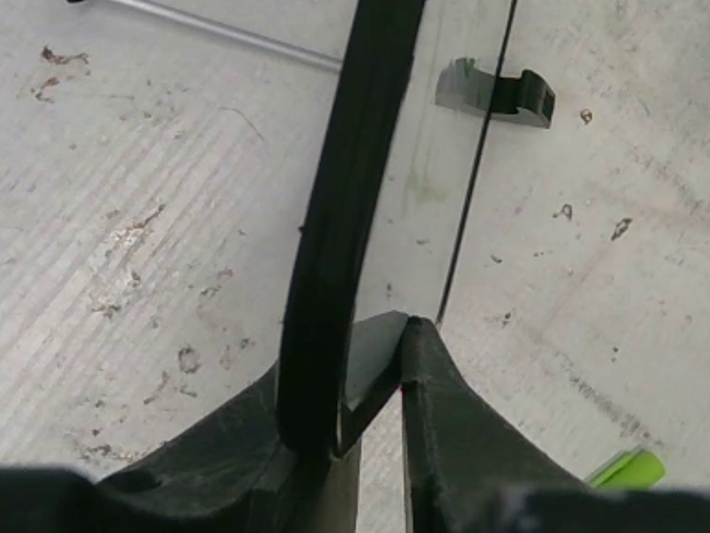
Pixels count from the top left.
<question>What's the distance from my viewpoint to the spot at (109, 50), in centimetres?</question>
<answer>26.4cm</answer>
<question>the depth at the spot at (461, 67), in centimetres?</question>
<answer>27.1cm</answer>
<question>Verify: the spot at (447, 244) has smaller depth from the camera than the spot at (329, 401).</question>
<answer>no</answer>
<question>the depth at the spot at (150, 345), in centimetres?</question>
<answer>27.1cm</answer>
